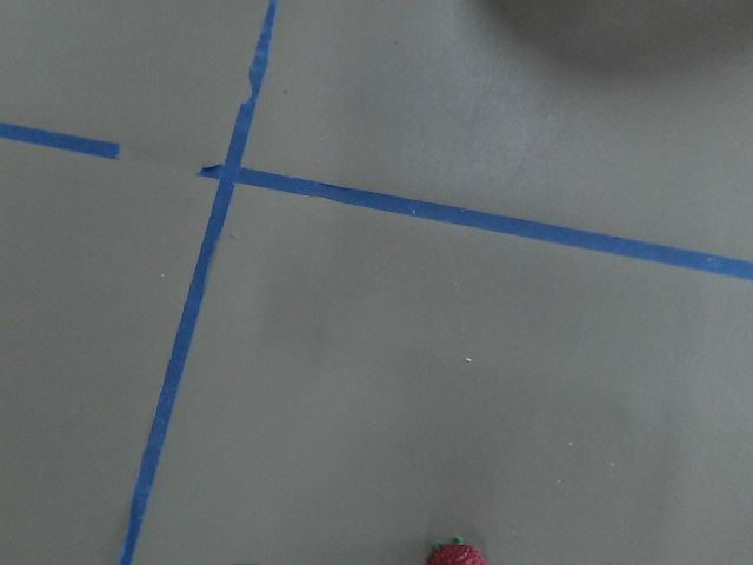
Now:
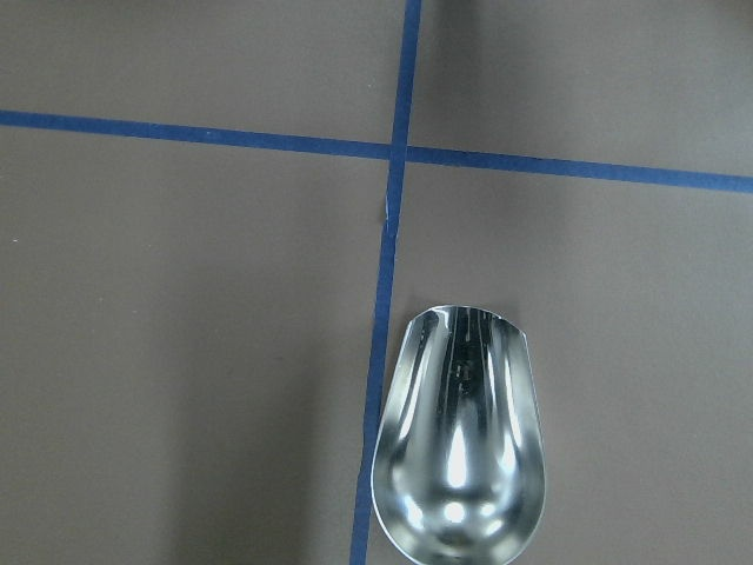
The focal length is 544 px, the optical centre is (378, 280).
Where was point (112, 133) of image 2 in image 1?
[594, 248]
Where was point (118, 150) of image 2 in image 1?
[601, 267]
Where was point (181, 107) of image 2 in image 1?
[679, 226]
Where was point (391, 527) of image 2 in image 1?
out of view
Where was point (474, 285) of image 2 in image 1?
out of view
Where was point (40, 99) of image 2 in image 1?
[510, 200]
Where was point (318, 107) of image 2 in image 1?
out of view
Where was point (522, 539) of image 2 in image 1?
out of view
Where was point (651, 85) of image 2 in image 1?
out of view
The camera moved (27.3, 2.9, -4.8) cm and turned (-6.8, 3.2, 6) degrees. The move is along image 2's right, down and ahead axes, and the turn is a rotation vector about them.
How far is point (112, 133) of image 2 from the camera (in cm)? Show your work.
In image 1: (594, 248)
Lens distortion: small
Corrected for the turn = (594, 248) rotated by (6.8, -3.2, -6) degrees = (555, 163)
Disparity in x = 555 - 112 = 443 px
Pixels from centre = 555 - 378 = 177 px
Depth = (focal length * move right - pixels from centre * move ahead) / disparity = (544 * 27.3 - 177 * (-4.8)) / 443 = (14851.2 - (-849.6)) / 443 = 15700.8 / 443 = 35.4 cm
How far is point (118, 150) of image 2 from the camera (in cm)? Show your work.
In image 1: (601, 267)
Lens distortion: small
Corrected for the turn = (601, 267) rotated by (6.8, -3.2, -6) degrees = (563, 181)
Disparity in x = 563 - 118 = 445 px
Pixels from centre = 563 - 378 = 185 px
Depth = (focal length * move right - pixels from centre * move ahead) / disparity = (544 * 27.3 - 185 * (-4.8)) / 445 = (14851.2 - (-888)) / 445 = 15739.2 / 445 = 35.4 cm
